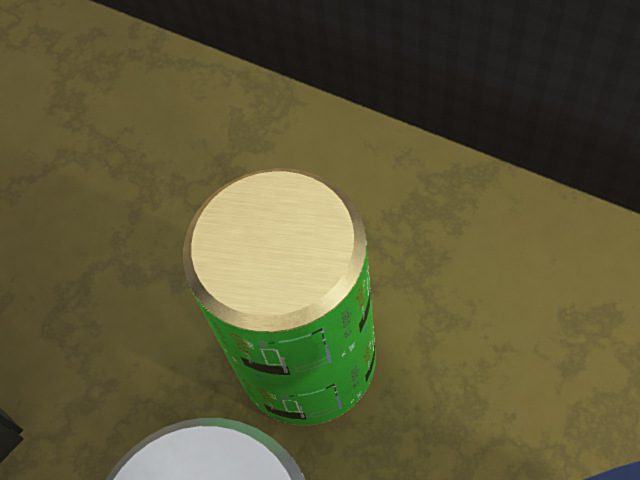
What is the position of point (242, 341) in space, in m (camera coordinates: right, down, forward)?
(-0.028, 0.036, 0.290)

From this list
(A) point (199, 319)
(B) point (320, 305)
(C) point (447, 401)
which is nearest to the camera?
(B) point (320, 305)

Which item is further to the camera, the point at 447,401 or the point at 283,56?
the point at 283,56

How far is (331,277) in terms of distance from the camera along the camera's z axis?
27.9cm

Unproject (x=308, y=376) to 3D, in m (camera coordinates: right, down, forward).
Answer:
(-0.004, 0.053, 0.319)

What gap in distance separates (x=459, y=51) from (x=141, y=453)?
1.289ft

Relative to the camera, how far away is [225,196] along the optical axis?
0.980 ft

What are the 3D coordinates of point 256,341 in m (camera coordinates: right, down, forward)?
(-0.022, 0.036, 0.286)

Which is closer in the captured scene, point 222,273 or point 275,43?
point 222,273

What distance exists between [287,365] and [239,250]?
0.049 m

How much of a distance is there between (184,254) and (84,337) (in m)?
0.145

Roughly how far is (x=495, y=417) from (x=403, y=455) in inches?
1.80

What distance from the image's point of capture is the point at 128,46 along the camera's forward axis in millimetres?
504

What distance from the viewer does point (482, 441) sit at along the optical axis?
369mm

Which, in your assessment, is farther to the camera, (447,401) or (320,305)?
(447,401)

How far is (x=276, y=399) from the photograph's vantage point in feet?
1.132

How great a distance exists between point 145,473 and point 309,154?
231mm

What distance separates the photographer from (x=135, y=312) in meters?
0.416

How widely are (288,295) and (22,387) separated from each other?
19.2cm

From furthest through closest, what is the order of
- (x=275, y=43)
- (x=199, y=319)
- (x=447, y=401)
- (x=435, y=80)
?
(x=275, y=43), (x=435, y=80), (x=199, y=319), (x=447, y=401)

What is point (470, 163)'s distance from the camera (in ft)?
1.445

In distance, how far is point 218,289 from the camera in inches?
11.05

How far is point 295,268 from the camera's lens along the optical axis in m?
0.282
